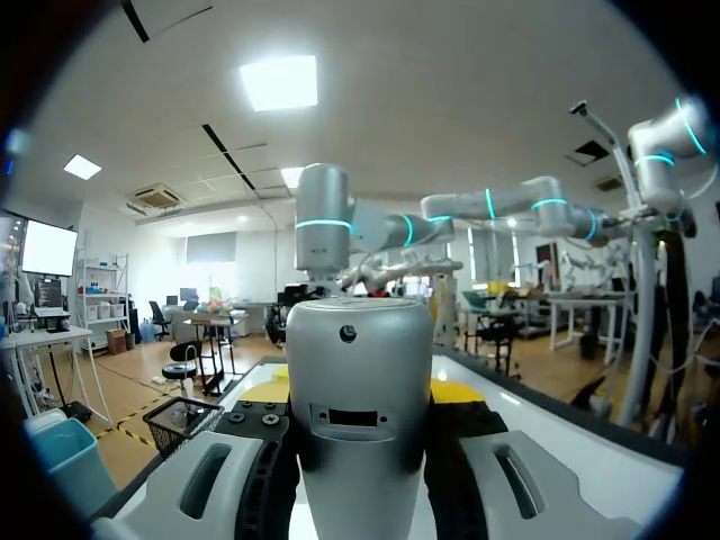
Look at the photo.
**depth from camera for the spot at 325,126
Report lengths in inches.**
81.5 inches.

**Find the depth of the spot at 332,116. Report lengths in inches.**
75.3 inches.

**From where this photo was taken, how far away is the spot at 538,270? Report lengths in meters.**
4.404 meters.

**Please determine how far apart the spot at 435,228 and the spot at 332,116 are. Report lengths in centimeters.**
189.1 centimeters.

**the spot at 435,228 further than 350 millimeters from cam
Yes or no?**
Yes.

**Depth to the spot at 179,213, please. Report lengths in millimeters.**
3430 millimeters.

